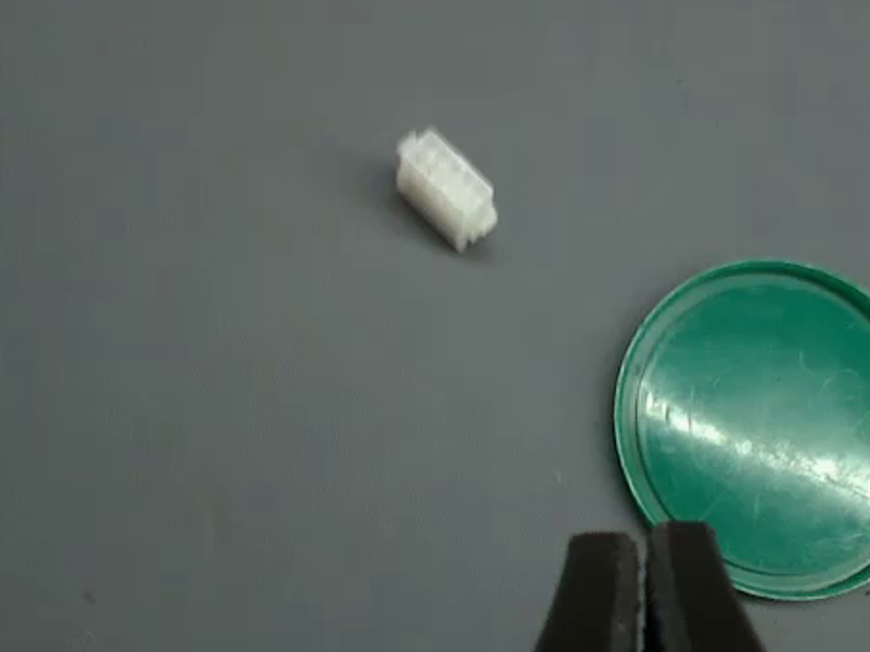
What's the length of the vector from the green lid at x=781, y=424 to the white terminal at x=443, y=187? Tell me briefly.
From the green lid at x=781, y=424 to the white terminal at x=443, y=187 it is 4.1 in.
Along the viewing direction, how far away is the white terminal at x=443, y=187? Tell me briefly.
Seen from the camera, the white terminal at x=443, y=187 lies at a depth of 11.1 in.
